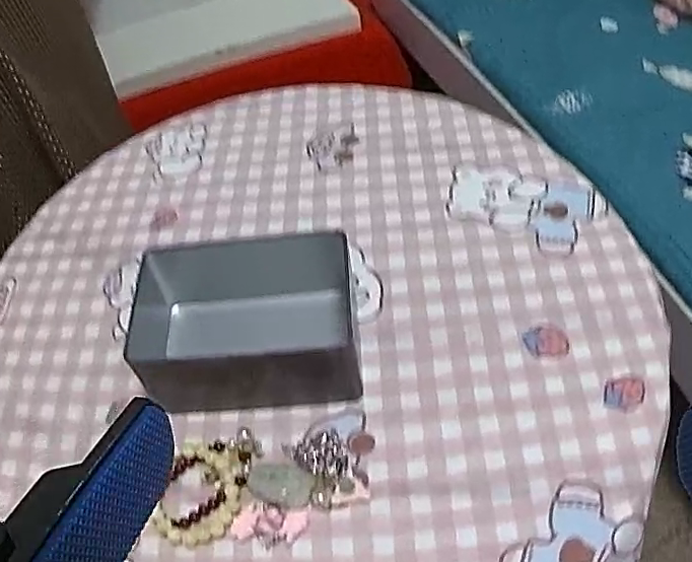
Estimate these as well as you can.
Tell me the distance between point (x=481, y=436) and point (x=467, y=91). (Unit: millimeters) 998 mm
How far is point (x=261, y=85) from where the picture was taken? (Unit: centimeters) 139.5 cm
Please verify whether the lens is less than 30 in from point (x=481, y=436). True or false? true
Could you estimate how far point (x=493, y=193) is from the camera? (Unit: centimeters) 52.2 cm
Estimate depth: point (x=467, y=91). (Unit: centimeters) 123.9 cm
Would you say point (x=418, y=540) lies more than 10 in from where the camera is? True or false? true
